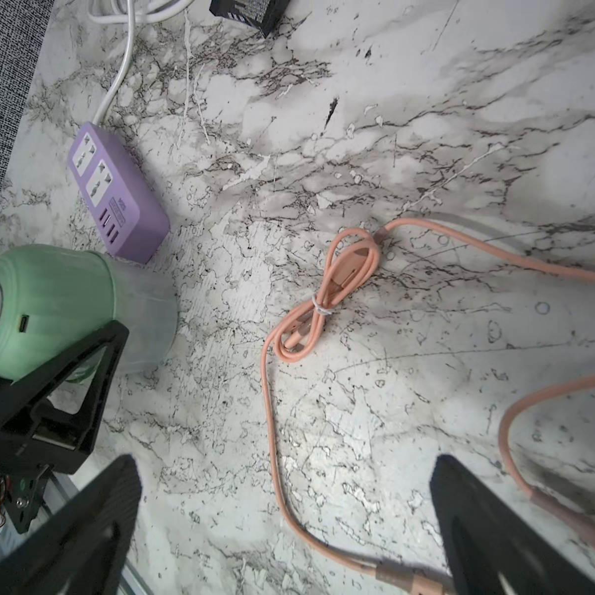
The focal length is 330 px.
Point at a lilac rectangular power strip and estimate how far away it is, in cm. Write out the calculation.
Pixel: (125, 207)
Opposite edges: (88, 209), (142, 176)
Size in the image = √((142 - 88)² + (209 - 176)²) = 63 px
Actual size ≈ 6.0 cm
Distance from the camera = focal length × actual size / size in the image = 330 × 6.0 / 63 = 31.4 cm
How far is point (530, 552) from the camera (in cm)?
6.2
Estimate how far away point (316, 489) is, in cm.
20.0
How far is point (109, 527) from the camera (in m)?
0.080
